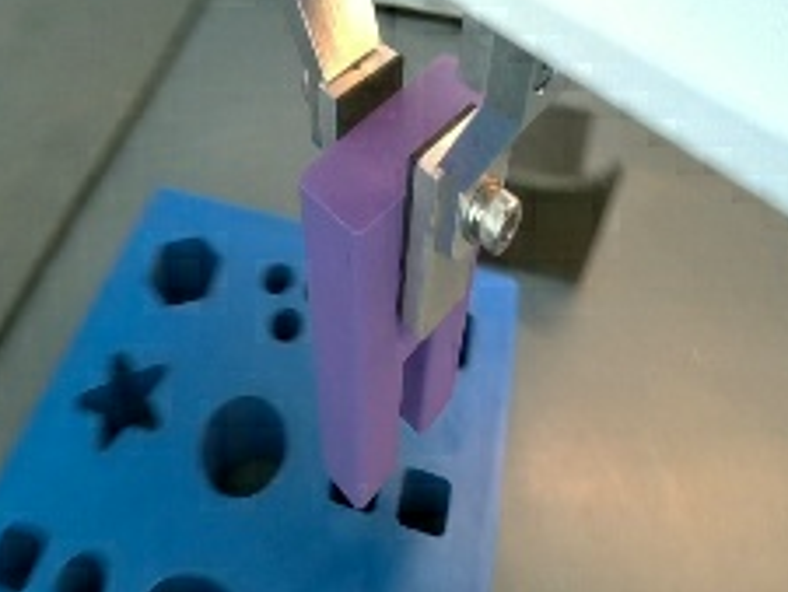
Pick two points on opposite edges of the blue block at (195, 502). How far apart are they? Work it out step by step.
Actual size ≈ 22.7 cm
Opposite edges: (13, 455), (487, 579)
Apparent size = √((487 - 13)² + (579 - 455)²) = 490 px
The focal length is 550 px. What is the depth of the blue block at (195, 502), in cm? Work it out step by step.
Depth = focal length · actual size / apparent size = 550 · 22.7 / 490 = 25.5 cm
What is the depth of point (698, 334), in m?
0.366
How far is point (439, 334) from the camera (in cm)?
18.5
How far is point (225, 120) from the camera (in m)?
0.461
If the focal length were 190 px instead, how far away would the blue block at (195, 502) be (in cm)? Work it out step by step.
Depth = focal length · actual size / apparent size = 190 · 22.7 / 490 = 8.8 cm
